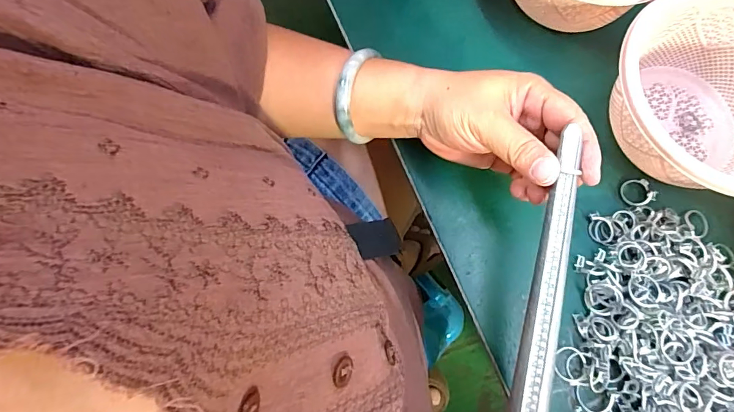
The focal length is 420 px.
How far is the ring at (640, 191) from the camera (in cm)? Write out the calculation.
Endpoints: (619, 194), (656, 194)
Actual size ≈ 3.0 cm
Size in the image = 656 − 619 = 37 px
Depth = focal length × actual size ÷ size in the image = 420 × 3.0 ÷ 37 = 34.1 cm
